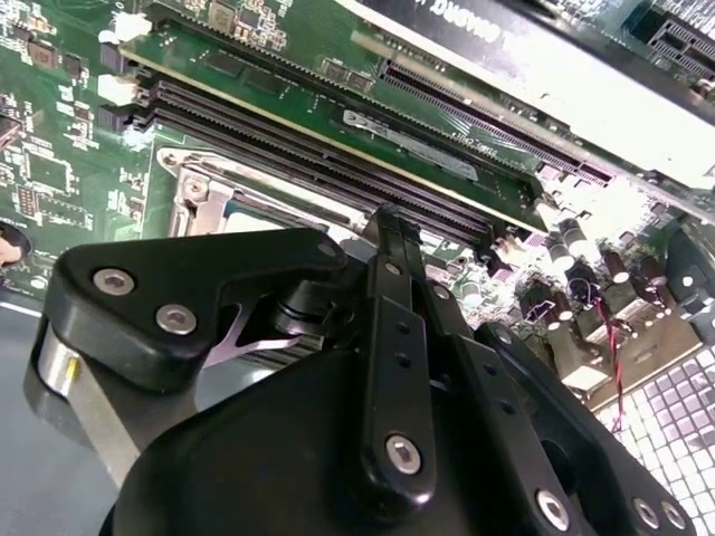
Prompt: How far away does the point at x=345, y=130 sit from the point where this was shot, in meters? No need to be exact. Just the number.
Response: 0.13

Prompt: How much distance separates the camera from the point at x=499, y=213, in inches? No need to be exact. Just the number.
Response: 5

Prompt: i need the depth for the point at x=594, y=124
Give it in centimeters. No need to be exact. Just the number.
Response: 8

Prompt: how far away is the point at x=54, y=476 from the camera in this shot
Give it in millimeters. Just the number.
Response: 188

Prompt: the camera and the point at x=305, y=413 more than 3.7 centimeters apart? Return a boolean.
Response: true

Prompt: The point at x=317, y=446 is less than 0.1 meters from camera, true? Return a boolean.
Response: true

